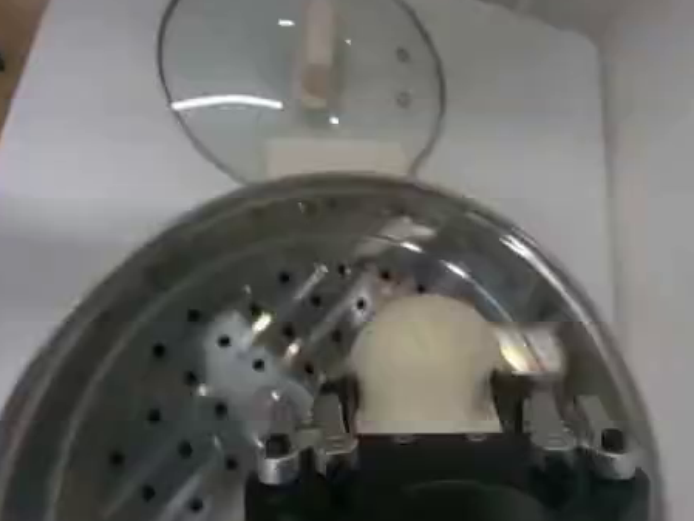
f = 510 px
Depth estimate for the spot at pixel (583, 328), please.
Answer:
About 0.255m from the camera.
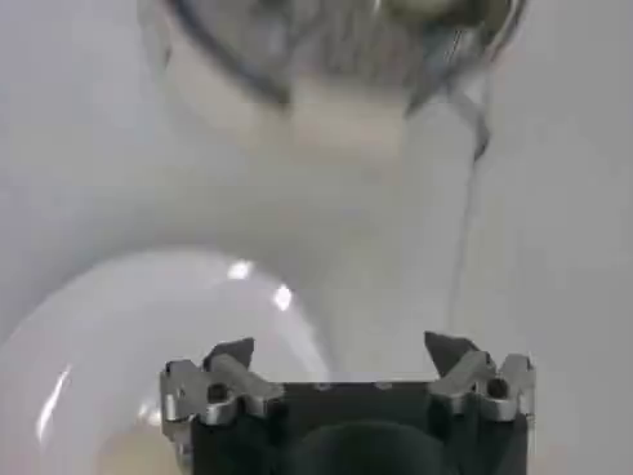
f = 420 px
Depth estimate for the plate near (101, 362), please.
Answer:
About 0.376m from the camera.
